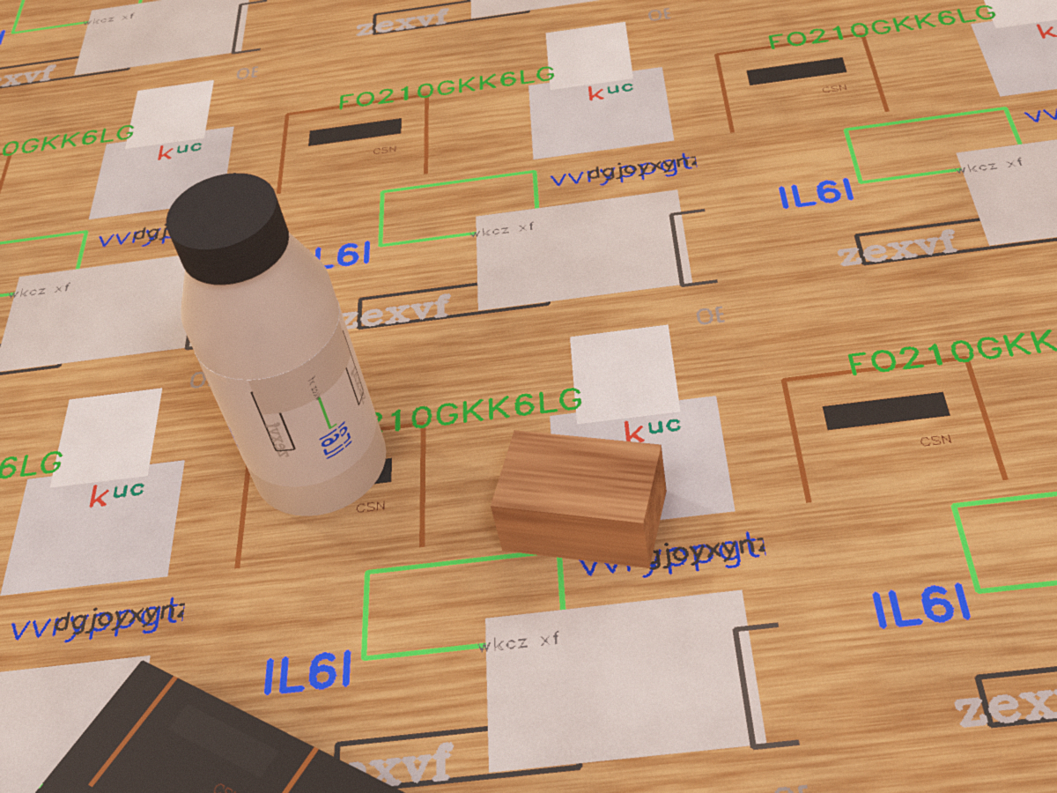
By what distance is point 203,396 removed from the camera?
499 mm

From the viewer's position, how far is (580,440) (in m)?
0.434

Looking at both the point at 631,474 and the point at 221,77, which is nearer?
the point at 631,474

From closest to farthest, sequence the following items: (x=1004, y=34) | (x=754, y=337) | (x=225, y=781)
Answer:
(x=225, y=781)
(x=754, y=337)
(x=1004, y=34)

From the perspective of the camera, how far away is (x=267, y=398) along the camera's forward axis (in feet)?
1.369

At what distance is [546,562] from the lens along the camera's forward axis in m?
0.435

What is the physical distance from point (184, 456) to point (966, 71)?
31.8cm

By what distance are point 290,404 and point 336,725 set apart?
0.297 ft

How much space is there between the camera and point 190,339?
0.412m

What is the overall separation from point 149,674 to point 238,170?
239mm

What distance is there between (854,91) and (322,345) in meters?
0.250

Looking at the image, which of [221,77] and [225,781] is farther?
[221,77]

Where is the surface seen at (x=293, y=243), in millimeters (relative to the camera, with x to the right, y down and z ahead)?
(-64, -42, 406)

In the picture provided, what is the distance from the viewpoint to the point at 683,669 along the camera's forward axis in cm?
40.5

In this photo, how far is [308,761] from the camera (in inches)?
14.91

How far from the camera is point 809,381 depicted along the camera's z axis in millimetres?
466

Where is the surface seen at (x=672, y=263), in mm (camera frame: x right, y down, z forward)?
(50, -46, 510)
